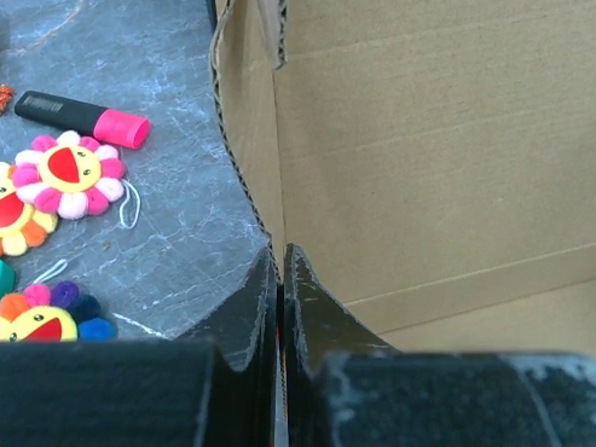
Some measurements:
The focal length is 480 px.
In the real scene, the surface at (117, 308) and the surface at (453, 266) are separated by 20 centimeters, point to point.
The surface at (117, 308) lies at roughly 29 centimeters from the camera.
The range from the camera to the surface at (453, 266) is 26 centimeters.
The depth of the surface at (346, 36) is 14 centimeters.
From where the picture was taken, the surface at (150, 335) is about 29 centimeters away.
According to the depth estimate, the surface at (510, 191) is 22 centimeters from the camera.
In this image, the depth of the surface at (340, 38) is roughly 14 centimeters.
